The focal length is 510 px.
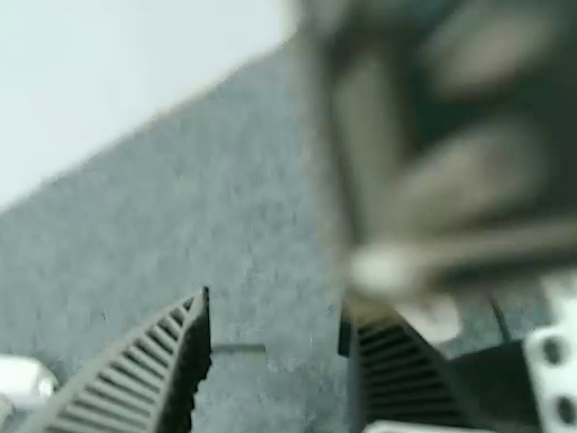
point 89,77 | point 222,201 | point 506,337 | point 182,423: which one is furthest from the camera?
point 89,77

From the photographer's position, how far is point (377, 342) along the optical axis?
10.0 cm

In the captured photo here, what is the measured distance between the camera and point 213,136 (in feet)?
1.54

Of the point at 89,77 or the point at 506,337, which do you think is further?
the point at 89,77

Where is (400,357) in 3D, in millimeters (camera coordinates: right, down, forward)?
(21, 26, 95)

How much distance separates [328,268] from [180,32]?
281 mm

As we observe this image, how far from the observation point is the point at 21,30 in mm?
389

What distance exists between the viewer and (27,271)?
15.33 inches

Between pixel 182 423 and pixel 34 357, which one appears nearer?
pixel 182 423

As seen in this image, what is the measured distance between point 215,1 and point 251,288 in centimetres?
29.6

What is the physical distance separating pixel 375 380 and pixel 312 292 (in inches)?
9.66

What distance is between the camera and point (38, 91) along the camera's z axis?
41.9 cm

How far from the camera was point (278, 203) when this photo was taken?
396mm

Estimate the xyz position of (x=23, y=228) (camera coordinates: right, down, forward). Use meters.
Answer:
(-0.227, 0.011, 0.425)

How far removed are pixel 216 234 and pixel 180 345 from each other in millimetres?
287

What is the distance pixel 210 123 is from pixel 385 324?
16.01 inches

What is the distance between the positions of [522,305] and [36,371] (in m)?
0.29

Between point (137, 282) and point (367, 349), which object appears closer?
point (367, 349)

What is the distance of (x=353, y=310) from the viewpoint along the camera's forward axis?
0.366 feet

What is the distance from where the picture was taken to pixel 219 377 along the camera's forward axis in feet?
1.00

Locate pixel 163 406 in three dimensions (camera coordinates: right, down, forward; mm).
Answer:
(-21, 32, 84)

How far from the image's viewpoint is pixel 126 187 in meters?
0.44

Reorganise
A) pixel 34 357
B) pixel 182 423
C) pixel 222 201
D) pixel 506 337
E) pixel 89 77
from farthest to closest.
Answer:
pixel 89 77
pixel 222 201
pixel 34 357
pixel 506 337
pixel 182 423
